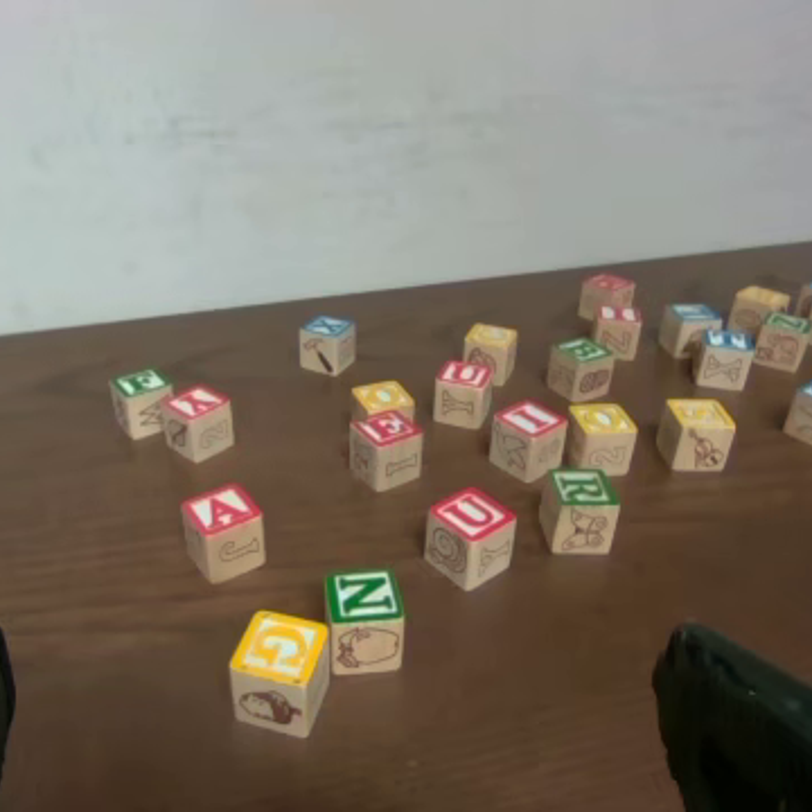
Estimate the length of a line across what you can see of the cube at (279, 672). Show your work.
Physical size ≈ 4.0 cm
Edge pixels: (266, 726), (293, 619)
Size in the image = √((293 - 266)² + (726 - 619)²) = 110 px
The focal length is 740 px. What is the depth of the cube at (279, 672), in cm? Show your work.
Depth = focal length · physical size / size in the image = 740 · 4.0 / 110 = 26.9 cm
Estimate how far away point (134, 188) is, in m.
0.561
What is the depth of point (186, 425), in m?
0.416
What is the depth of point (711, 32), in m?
0.618
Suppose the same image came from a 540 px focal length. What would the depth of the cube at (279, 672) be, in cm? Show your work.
Depth = focal length · physical size / size in the image = 540 · 4.0 / 110 = 19.6 cm
